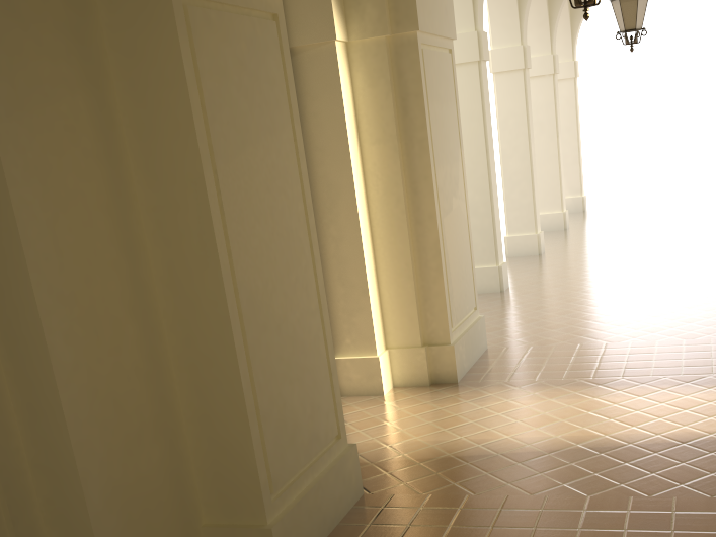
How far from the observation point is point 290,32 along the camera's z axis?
29.9 ft

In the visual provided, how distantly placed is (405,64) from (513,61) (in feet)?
29.6

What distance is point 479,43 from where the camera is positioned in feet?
46.2

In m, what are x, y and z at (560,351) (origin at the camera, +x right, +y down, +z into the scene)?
(2.38, 0.96, 10.30)

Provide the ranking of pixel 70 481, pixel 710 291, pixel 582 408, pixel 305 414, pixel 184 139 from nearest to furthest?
pixel 70 481, pixel 184 139, pixel 305 414, pixel 582 408, pixel 710 291

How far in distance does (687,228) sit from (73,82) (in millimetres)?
16690

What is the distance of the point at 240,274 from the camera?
17.7 feet

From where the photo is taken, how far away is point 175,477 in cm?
533

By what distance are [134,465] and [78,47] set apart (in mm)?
2232

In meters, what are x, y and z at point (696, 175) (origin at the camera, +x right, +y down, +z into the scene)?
(12.32, -3.37, 32.49)

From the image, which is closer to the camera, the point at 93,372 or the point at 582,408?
the point at 93,372

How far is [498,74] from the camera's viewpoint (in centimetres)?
1785

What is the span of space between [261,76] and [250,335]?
5.43ft

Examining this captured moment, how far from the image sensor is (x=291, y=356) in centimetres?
592

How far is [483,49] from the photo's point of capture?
14.1 meters

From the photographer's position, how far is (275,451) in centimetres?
559

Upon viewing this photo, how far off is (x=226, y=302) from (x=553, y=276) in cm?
1104

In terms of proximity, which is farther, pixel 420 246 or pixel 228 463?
pixel 420 246

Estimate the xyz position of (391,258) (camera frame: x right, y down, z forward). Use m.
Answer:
(0.36, -0.09, 9.51)

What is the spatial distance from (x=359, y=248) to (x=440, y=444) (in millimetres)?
2479

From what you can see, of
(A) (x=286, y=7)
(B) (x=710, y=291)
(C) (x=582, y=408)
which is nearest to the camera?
(C) (x=582, y=408)

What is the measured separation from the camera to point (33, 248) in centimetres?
446

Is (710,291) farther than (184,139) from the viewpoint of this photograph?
Yes
